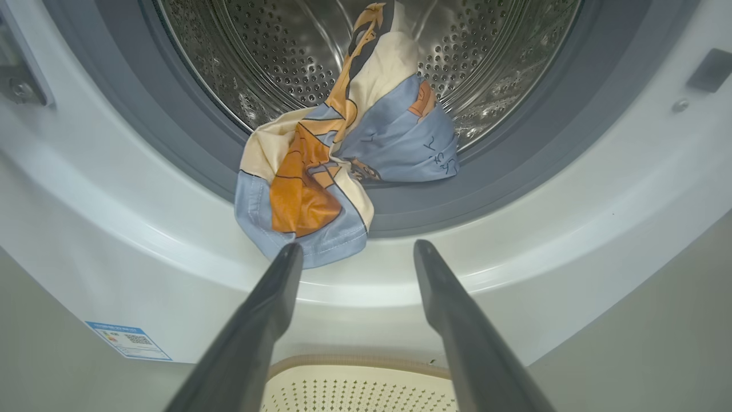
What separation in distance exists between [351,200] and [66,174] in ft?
0.643

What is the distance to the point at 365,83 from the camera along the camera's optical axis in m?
0.224

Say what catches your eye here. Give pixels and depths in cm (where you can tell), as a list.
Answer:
- drum [258, 58]
- gasket [502, 154]: 21.9 cm

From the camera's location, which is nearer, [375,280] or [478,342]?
[478,342]

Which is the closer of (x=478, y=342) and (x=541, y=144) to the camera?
(x=478, y=342)

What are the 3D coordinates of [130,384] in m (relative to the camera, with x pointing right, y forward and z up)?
(-0.327, 0.368, -0.254)

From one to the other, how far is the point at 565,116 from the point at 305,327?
0.299m

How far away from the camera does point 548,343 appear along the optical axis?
34.7cm

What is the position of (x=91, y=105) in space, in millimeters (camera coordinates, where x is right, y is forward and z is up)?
(-162, 156, 56)

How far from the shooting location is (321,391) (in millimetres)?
343

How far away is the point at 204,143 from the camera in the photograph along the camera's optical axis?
7.31 inches

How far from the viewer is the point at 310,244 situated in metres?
0.216

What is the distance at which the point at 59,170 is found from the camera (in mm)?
178

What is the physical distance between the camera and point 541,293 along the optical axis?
0.870 feet

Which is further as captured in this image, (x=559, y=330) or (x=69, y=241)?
(x=559, y=330)

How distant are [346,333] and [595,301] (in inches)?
10.32

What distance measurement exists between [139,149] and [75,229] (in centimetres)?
9.2

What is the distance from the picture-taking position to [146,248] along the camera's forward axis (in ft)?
0.710
